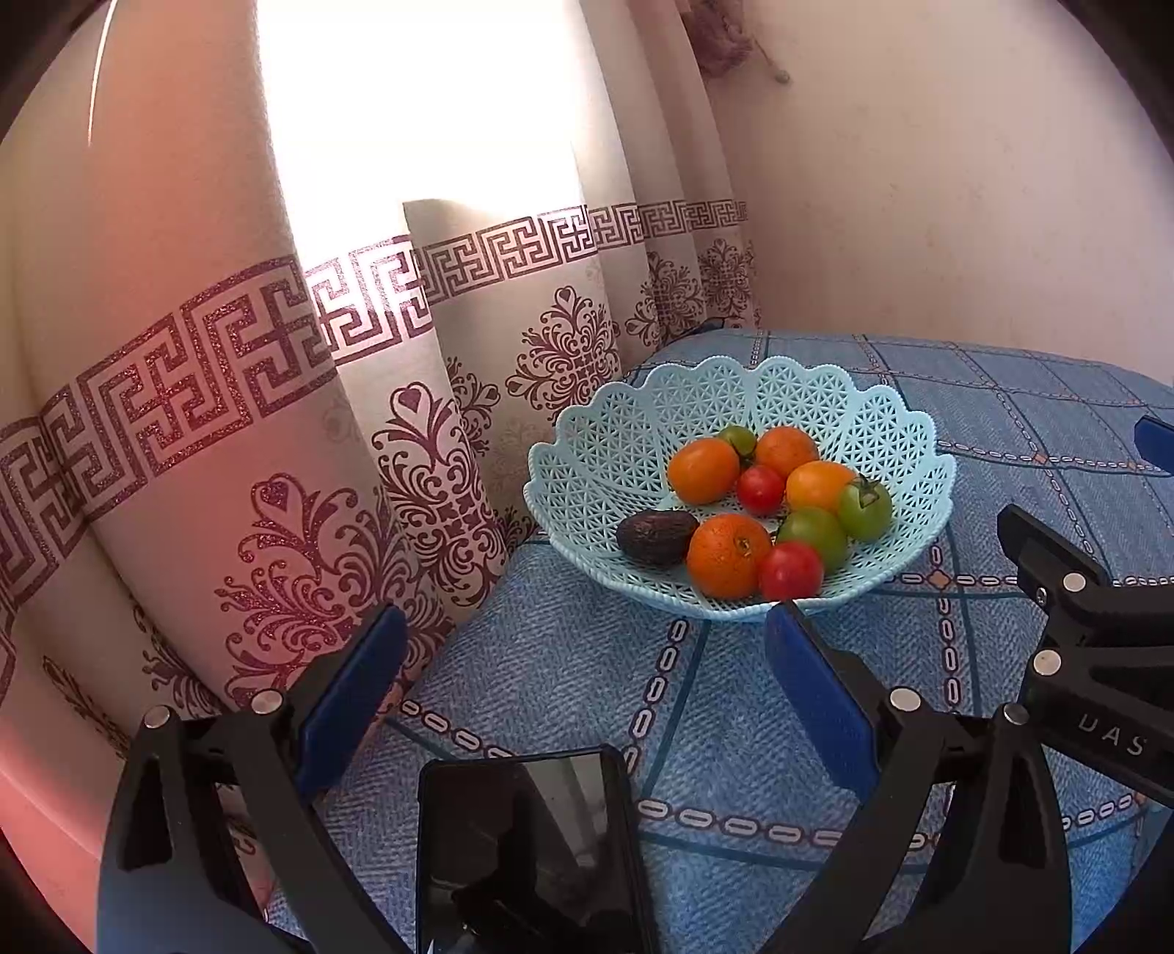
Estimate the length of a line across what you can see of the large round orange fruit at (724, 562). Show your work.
Physical size ≈ 3.8 cm
Endpoints: (712, 597), (741, 514)
Size in the image = √((741 - 712)² + (597 - 514)²) = 88 px
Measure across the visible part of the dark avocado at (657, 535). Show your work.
Physical size ≈ 2.7 cm
Endpoints: (657, 511), (657, 566)
Size in the image = 566 - 511 = 55 px
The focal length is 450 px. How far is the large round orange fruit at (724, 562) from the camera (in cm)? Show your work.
Depth = focal length × physical size / size in the image = 450 × 3.8 / 88 = 19.4 cm
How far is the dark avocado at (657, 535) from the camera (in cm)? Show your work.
Depth = focal length × physical size / size in the image = 450 × 2.7 / 55 = 22.1 cm
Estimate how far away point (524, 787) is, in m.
0.13
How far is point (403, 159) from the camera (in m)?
0.27
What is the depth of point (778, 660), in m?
0.10
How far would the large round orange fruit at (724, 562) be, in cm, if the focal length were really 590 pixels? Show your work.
Depth = focal length × physical size / size in the image = 590 × 3.8 / 88 = 25.5 cm
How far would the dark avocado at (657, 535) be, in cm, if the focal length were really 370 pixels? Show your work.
Depth = focal length × physical size / size in the image = 370 × 2.7 / 55 = 18.2 cm
